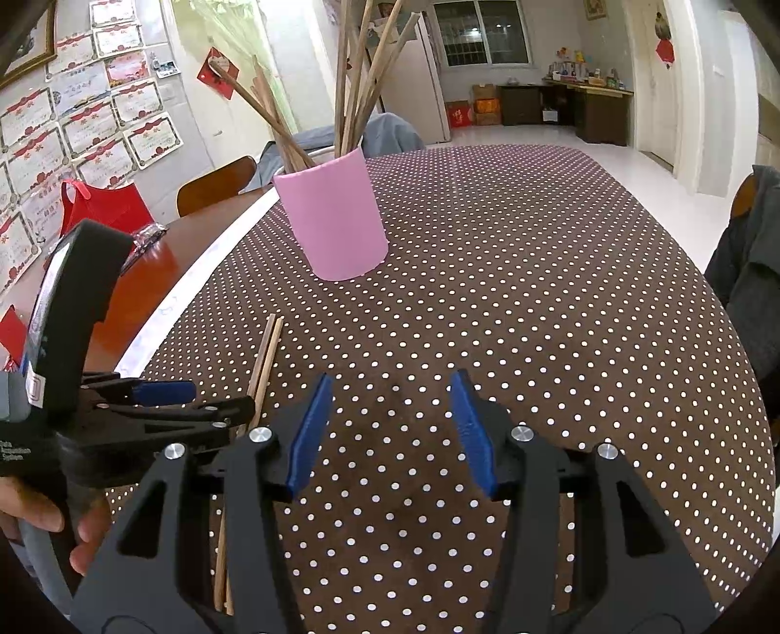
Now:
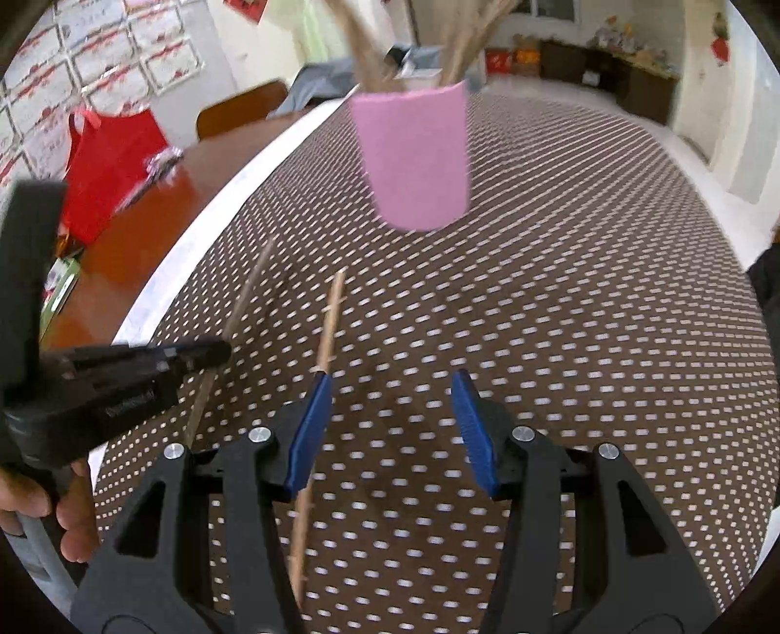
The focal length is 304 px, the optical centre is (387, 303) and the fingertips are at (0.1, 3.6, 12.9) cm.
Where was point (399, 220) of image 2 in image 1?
[326, 273]
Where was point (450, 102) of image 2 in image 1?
[349, 168]
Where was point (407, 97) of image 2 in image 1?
[312, 170]
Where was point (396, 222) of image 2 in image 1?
[323, 275]
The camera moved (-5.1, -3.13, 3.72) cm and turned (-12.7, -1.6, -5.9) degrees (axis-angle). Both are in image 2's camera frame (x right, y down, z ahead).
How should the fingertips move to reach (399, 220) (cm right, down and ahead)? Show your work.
In image 1: (326, 273)
Lens distortion: small
Corrected for the turn = (326, 273) rotated by (12.7, 1.6, 5.9) degrees = (339, 197)
Parallax in x = 339 − 399 = -60 px
Pixels from centre = 339 − 387 = -48 px
Depth = (focal length × move right − pixels from centre × move ahead) ÷ parallax = (304 × (-5.1) − (-48) × 3.72) ÷ (-60) = (-1550.4 − (-178.56)) ÷ (-60) = -1371.84 ÷ (-60) = 22.9 cm
Right of the camera ≈ 1.0 cm
Down from the camera ≈ -6.4 cm
From the fingertips = (right, down, depth) − fingertips = (1.0, -6.4, 22.9) − (0.1, 3.6, 12.9) = (0.9, -10.0, 10.0) cm
Would closing now pinch that exact spot? no
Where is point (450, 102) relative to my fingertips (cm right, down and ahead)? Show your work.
In image 1: (349, 168)
Lens distortion: too large to triangulate
Depth by eye ≈ 15.3 cm
Right of the camera ≈ 3.8 cm
Down from the camera ≈ -12.2 cm
From the fingertips = (right, down, depth) − fingertips = (3.8, -12.2, 15.3) − (0.1, 3.6, 12.9) = (3.7, -15.8, 2.4) cm
Would closing now pinch that exact spot? no
